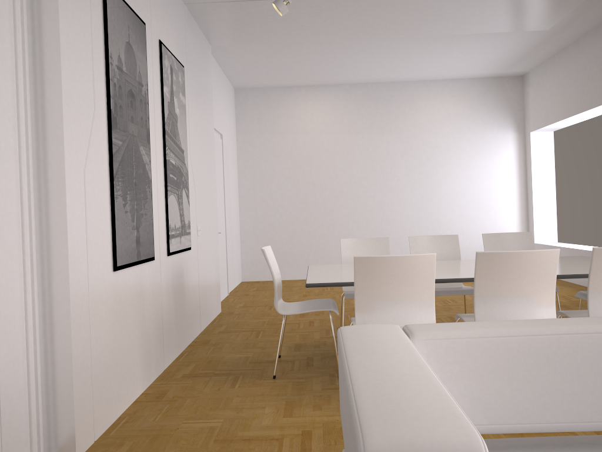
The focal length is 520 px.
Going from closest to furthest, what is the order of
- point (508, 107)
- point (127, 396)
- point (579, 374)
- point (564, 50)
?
point (579, 374) → point (127, 396) → point (564, 50) → point (508, 107)

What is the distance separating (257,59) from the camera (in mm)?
7755

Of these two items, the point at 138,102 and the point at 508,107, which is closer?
the point at 138,102

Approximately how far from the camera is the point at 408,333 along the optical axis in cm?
140

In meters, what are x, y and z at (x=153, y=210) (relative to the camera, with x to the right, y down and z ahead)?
(-1.12, -0.04, 3.96)

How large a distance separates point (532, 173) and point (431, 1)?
4821 millimetres

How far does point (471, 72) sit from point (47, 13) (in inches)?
304

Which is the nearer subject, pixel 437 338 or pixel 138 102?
pixel 437 338

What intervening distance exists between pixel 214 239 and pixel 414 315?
3645 mm

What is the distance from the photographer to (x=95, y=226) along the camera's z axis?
2.92 m

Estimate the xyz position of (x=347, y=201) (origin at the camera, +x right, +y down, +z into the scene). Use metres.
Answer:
(0.83, -0.24, 9.42)

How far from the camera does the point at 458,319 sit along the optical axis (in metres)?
3.45

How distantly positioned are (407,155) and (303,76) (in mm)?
2343

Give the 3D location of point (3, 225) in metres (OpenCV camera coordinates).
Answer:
(-1.33, 0.04, 2.33)

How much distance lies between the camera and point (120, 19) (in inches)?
133

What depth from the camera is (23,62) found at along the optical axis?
2501mm

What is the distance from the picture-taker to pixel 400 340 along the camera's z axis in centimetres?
131

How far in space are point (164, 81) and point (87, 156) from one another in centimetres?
169

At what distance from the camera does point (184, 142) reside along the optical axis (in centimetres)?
492

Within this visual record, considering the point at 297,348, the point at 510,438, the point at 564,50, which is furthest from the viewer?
the point at 564,50

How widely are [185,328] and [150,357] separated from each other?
100 centimetres

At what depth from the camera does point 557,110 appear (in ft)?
26.4
